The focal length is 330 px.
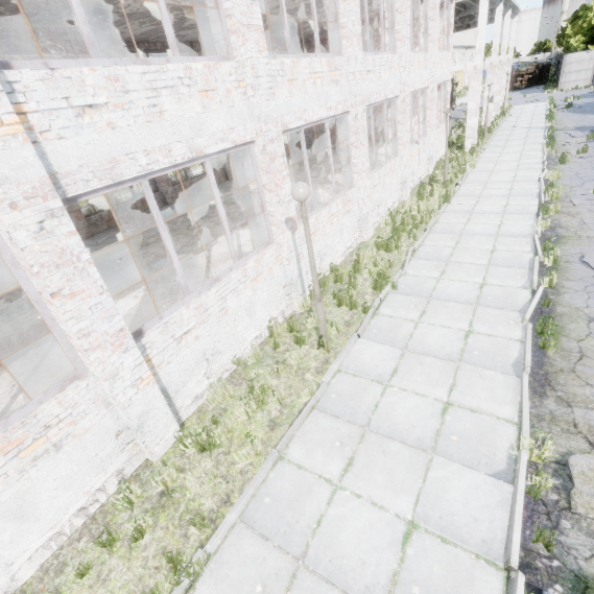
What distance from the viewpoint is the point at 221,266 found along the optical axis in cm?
879

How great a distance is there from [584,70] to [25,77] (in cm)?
5517

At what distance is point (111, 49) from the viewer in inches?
520

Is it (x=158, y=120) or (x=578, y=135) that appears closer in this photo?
(x=158, y=120)

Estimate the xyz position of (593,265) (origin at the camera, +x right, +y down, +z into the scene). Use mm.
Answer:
(7070, -750, 7939)

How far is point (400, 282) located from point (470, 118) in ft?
55.2

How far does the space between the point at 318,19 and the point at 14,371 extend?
19.8 meters

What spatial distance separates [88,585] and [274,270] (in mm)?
5785

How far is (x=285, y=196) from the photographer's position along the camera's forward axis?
7277 millimetres

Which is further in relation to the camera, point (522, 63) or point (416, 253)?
point (522, 63)

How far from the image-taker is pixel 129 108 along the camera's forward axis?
4.44 meters

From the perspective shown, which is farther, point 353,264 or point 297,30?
point 297,30

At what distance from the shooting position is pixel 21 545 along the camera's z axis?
13.8 feet

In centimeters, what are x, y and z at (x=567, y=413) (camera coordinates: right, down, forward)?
(400, 173, 497)

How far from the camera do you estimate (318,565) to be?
3930 millimetres

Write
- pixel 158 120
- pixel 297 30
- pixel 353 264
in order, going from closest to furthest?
1. pixel 158 120
2. pixel 353 264
3. pixel 297 30

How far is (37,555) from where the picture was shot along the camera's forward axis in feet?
14.4

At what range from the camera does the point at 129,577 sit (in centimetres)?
415

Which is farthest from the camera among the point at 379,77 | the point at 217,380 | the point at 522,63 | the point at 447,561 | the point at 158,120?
the point at 522,63

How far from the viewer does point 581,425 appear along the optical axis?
188 inches

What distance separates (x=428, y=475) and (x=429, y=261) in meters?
6.43

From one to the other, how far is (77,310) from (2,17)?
1066 centimetres

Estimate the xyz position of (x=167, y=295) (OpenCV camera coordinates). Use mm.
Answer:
(-3040, -28, 7854)
